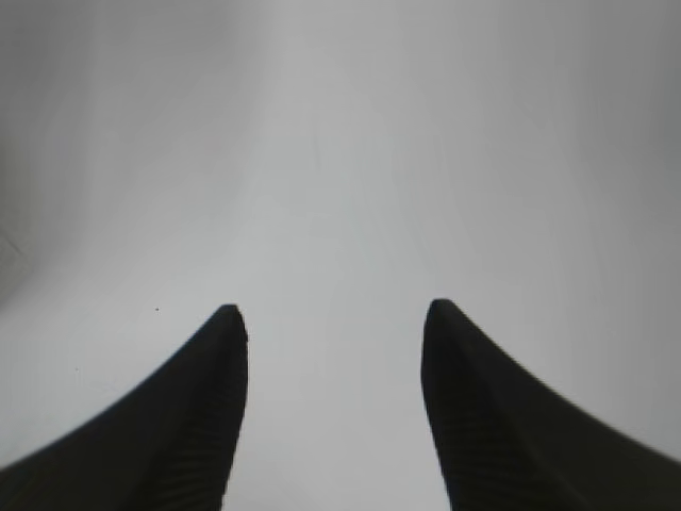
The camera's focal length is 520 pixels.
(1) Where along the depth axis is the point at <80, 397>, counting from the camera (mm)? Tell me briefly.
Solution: Depth: 274 mm.
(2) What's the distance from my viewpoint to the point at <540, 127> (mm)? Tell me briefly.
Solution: That's 254 mm.
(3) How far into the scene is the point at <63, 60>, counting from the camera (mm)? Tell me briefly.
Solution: I'd say 247 mm.
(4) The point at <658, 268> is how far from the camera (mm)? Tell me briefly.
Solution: 266 mm.
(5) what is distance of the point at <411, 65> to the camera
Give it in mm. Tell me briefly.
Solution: Roughly 249 mm.
